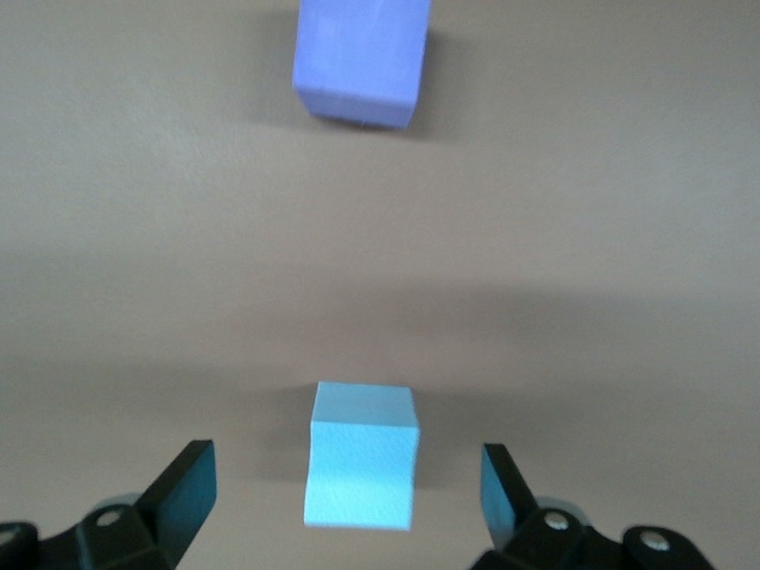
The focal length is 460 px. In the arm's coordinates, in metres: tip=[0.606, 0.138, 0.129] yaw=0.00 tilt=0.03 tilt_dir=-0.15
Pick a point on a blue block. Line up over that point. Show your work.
Blue block: at (365, 430)
Where the gripper would land: (357, 353)
Gap right in the picture ≈ 0.004 m
Gap up in the picture ≈ -0.027 m
Picture right, in the arm's axes = (cos(yaw), sin(yaw)) = (cos(0.00), sin(0.00)) = (1.000, 0.000)
Picture up, in the arm's axes = (-sin(yaw), cos(yaw)) = (0.000, 1.000)
Move = gap right × picture right + gap up × picture up = 0.004 × (1.000, 0.000) + (-0.027) × (0.000, 1.000) = (0.004, -0.027) m
New position = tip + move = (0.606, 0.138) + (0.004, -0.027) = (0.610, 0.111) m
Distance to move = √(0.004² + (-0.027)²) = 0.027 m
Already lined up (within 0.02 m)? 0.027 ≥ 0.02, so no
